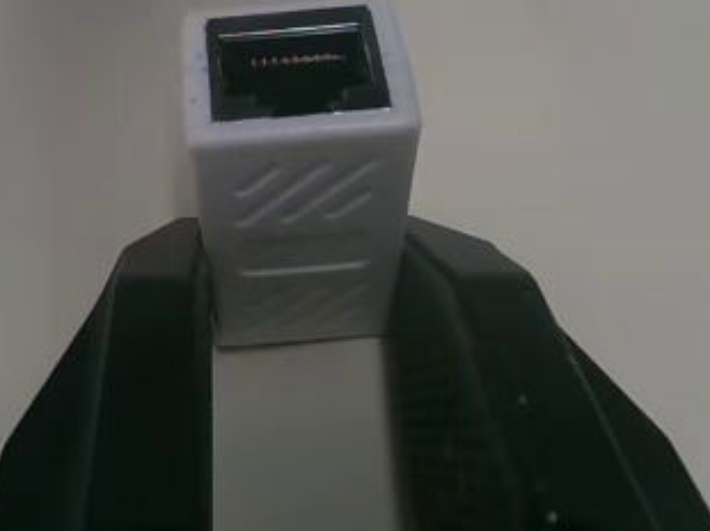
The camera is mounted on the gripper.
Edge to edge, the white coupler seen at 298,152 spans 1.9 cm.
